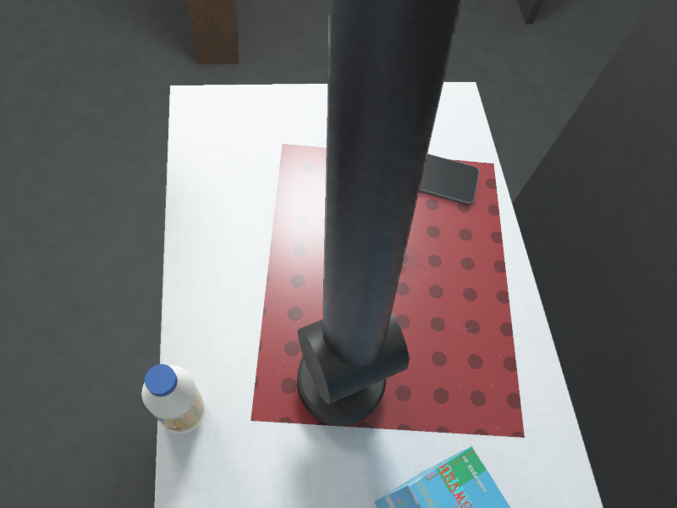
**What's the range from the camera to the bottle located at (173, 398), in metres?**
0.571

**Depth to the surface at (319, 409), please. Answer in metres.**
0.668

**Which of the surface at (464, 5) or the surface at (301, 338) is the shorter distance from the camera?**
surface at (301, 338)

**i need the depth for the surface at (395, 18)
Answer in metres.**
0.250

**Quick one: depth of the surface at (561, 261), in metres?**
1.206

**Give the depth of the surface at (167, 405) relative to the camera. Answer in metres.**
0.572

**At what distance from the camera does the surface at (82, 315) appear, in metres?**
1.640

